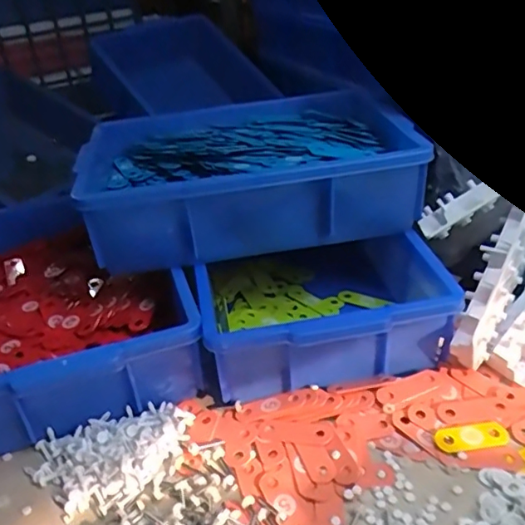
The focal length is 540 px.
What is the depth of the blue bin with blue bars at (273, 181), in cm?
64.4
